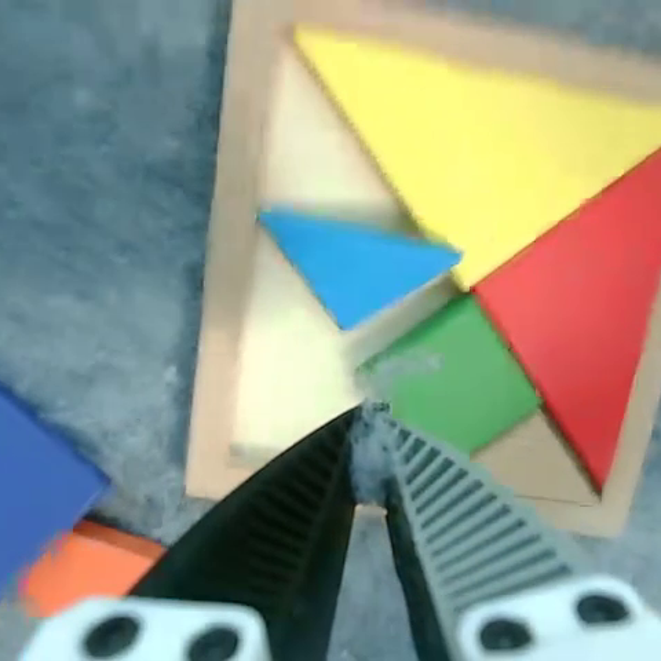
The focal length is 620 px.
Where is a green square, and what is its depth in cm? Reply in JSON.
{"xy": [450, 379], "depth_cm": 15.8}
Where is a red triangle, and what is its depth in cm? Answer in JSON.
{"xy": [570, 302], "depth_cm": 15.7}
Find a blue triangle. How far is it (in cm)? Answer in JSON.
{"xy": [358, 267], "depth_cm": 14.7}
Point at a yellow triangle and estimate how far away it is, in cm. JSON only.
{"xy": [490, 152], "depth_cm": 14.7}
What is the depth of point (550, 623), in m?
0.074
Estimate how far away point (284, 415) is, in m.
0.163
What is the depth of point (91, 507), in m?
0.165
